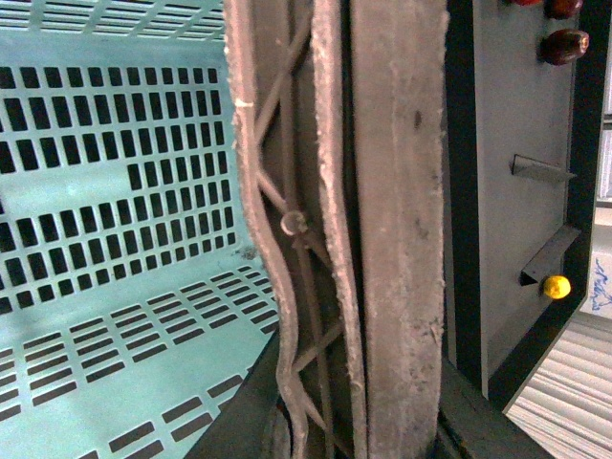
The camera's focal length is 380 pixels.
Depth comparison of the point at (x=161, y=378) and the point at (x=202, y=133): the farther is the point at (x=202, y=133).
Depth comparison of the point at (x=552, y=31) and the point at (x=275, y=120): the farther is the point at (x=552, y=31).
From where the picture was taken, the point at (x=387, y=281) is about 0.07 m away.
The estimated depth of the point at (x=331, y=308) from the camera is 0.07 m.
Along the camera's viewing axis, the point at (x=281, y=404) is 0.07 m out.
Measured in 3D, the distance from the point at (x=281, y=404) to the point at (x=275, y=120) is 0.05 m.
